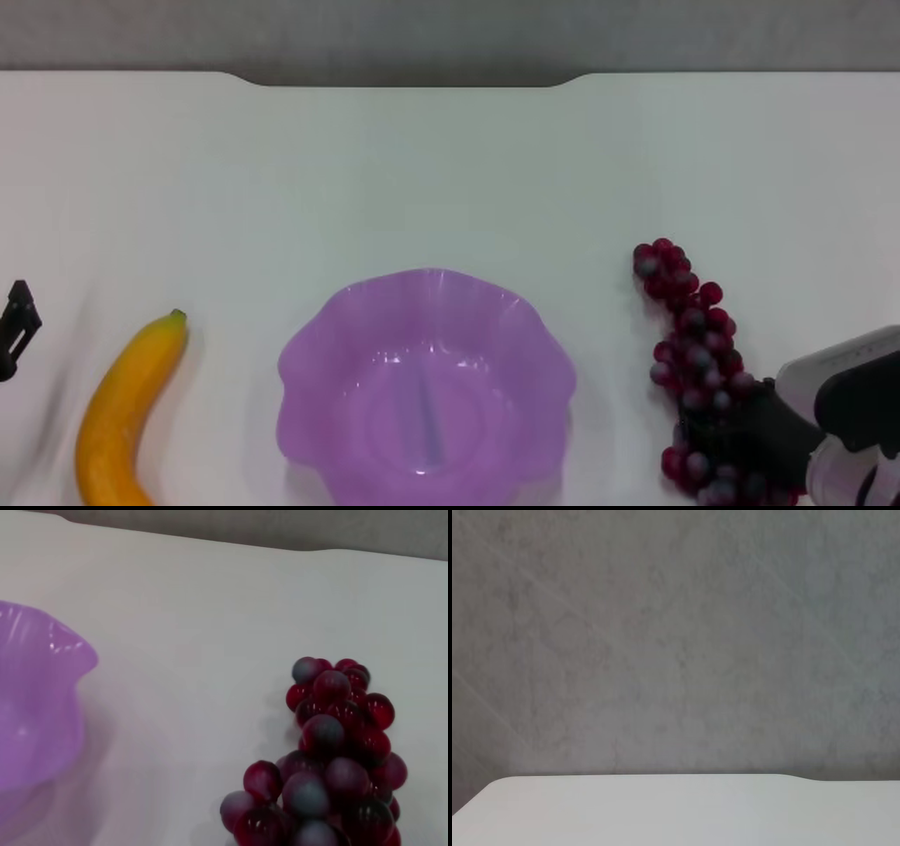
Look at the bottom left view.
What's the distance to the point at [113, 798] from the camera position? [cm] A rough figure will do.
22 cm.
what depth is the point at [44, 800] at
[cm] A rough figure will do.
21 cm.
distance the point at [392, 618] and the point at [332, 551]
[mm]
169 mm.
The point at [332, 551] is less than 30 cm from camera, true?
No.
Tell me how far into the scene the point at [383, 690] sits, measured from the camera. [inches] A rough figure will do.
12 in.
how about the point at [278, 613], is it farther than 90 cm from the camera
No.
